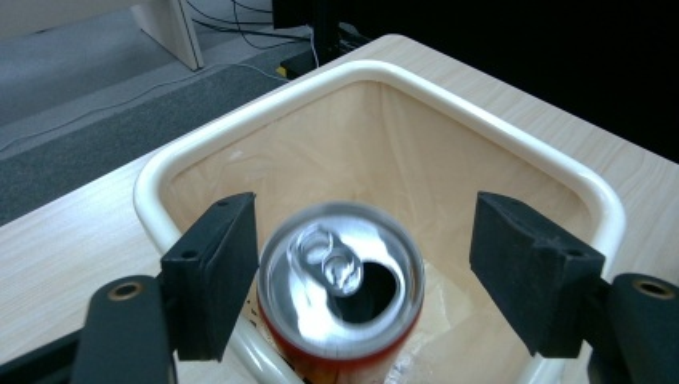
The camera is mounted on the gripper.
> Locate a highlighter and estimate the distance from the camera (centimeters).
No highlighter in view, so I can't say.
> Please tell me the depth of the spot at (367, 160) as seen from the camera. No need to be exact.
24 centimeters
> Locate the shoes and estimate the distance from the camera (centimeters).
I'd need a view that shows the shoes, and this one doesn't.
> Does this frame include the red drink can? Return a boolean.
true
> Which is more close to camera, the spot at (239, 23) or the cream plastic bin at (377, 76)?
the cream plastic bin at (377, 76)
